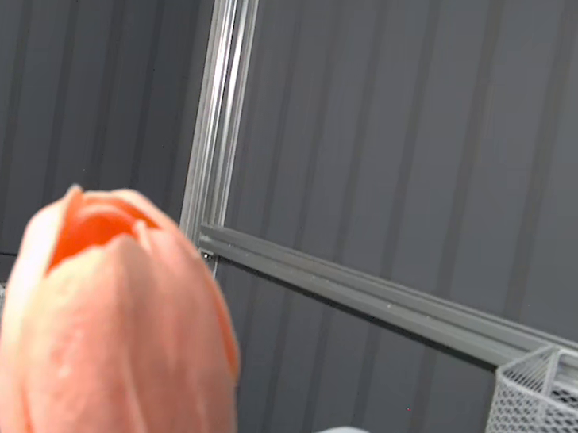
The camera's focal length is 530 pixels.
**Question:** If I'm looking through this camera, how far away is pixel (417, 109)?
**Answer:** ~572 millimeters.

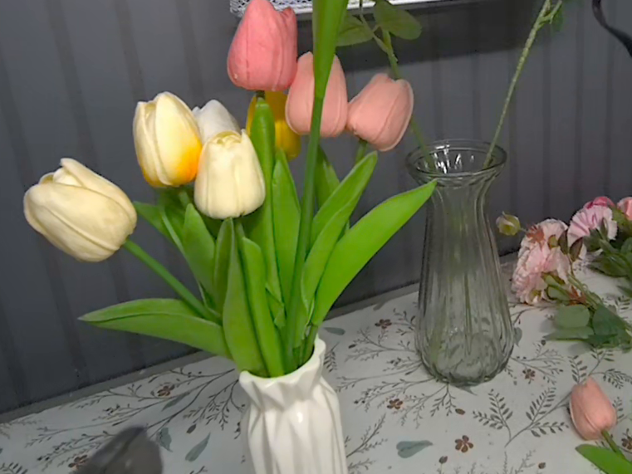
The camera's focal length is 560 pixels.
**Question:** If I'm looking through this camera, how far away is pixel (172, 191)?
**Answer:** ~320 millimeters.

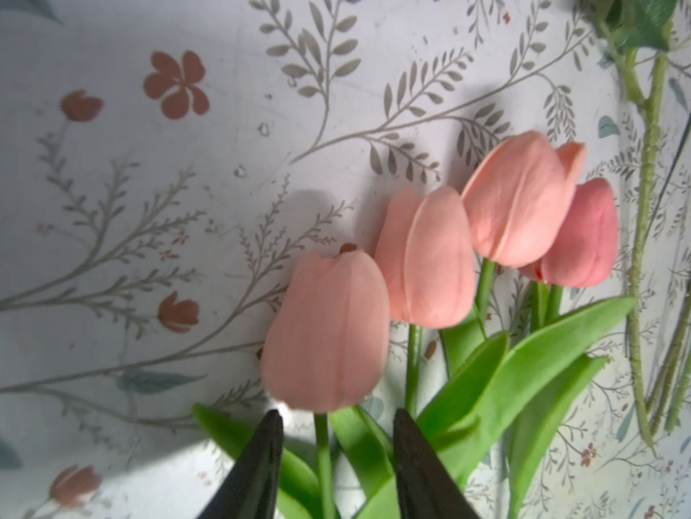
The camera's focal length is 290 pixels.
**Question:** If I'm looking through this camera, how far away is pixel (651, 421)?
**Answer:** ~254 millimeters.

